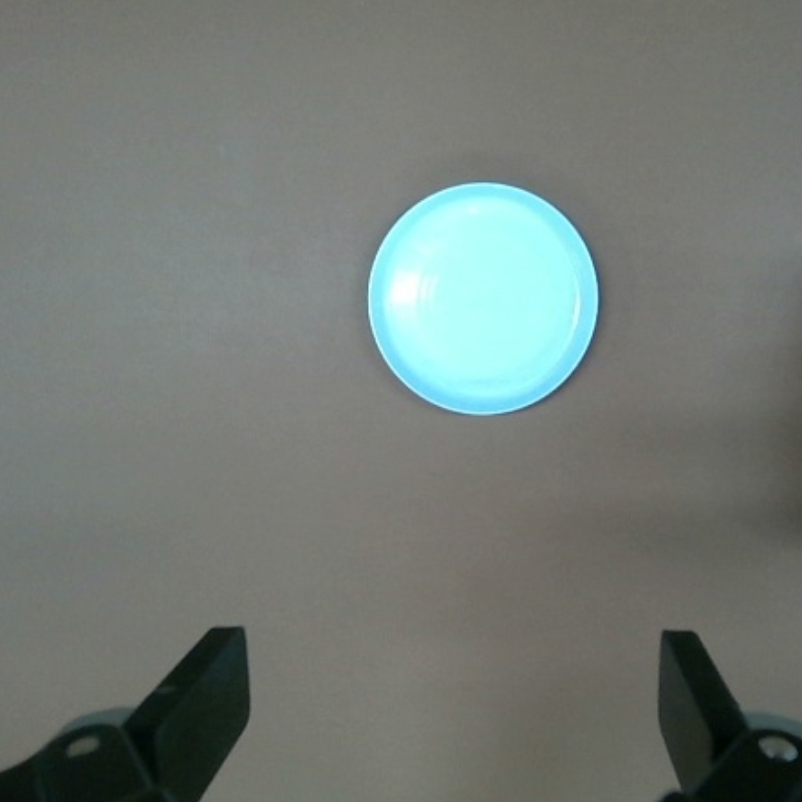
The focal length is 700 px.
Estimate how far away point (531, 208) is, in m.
0.563
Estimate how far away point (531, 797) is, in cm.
62.3
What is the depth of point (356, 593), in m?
0.608
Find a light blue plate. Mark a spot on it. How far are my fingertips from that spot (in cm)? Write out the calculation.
Where the fingertips would meet: at (453, 669), depth ~ 16.4 cm
Light blue plate: at (484, 289), depth ~ 57.8 cm
Ahead = object depth - fingertip depth = 57.8 - 16.4 = 41.4 cm
Right of the fingertips ~ 0.0 cm
Down from the fingertips ~ -15.7 cm
Straight-line distance = sqrt(ahead**2 + right**2 + down**2) = sqrt(41.4**2 + 0.0**2 + (-15.7)**2) = 44.3 cm
